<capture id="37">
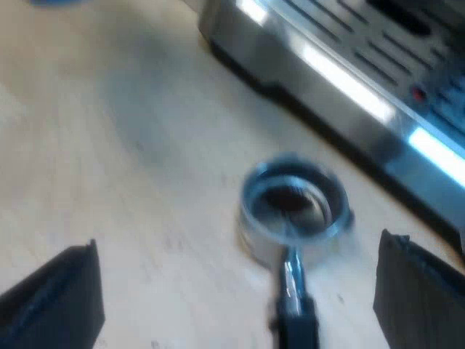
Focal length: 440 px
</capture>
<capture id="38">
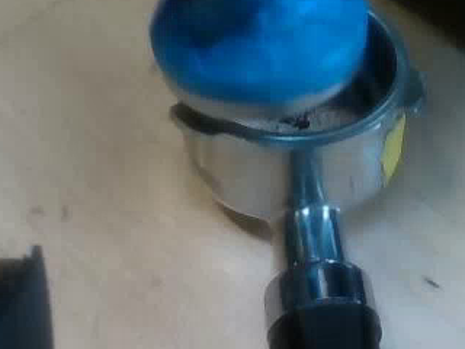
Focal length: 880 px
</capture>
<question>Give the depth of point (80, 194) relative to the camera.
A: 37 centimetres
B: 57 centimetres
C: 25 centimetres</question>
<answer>C</answer>
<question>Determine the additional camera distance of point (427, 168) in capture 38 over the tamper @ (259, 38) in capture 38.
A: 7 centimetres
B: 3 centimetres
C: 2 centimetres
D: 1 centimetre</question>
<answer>A</answer>
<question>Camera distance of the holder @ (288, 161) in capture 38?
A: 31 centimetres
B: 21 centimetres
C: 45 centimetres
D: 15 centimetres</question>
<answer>B</answer>
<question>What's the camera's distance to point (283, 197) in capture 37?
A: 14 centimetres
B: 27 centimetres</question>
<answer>B</answer>
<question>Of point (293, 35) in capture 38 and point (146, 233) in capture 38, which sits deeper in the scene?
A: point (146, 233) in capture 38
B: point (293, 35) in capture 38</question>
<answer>A</answer>
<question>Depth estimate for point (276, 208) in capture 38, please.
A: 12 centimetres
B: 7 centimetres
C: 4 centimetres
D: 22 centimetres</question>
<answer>D</answer>
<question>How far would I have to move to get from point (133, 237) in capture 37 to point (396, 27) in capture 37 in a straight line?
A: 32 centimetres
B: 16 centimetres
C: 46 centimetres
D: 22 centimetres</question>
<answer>D</answer>
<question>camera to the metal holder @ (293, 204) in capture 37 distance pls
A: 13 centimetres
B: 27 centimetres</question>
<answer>B</answer>
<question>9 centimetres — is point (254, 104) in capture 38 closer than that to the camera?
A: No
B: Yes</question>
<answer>A</answer>
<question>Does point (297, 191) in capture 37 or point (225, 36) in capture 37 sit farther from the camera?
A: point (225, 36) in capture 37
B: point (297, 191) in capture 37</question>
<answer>A</answer>
